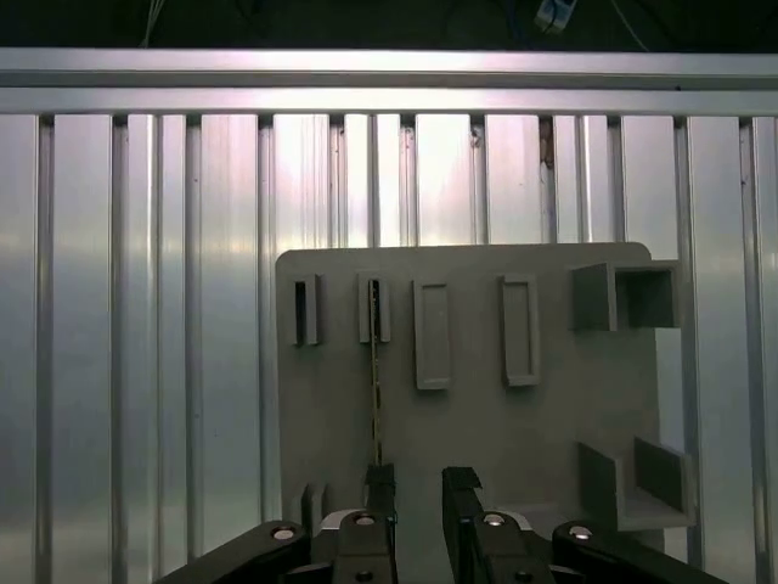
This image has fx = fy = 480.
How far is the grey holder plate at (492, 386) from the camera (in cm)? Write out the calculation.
Real span ≈ 20.4 cm
Opposite edges: (281, 418), (656, 407)
Apparent span = √((656 − 281)² + (418 − 407)²) = 375 px
Distance = focal length × real span / apparent span = 480 × 20.4 / 375 = 26.1 cm
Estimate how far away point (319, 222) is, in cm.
26.7
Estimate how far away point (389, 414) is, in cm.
25.5
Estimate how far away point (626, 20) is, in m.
1.124
